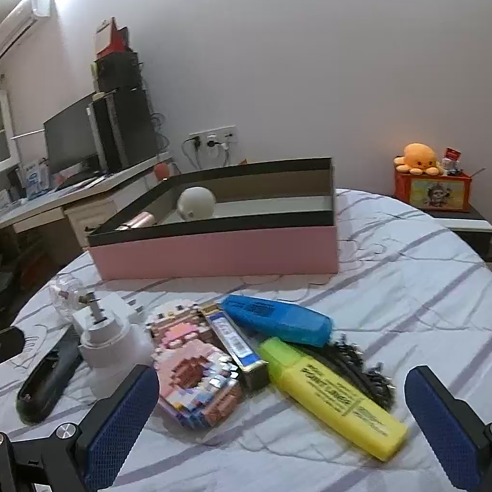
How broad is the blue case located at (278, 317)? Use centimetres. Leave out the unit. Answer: 2.6
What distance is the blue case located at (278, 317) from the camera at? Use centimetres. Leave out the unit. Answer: 18.8
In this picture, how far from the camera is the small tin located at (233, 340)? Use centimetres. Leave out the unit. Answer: 18.6
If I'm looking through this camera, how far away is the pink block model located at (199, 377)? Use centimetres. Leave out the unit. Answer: 16.1
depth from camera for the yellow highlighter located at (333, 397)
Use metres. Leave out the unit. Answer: 0.144
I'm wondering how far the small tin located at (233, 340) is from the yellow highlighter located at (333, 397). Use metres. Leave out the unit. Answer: 0.075
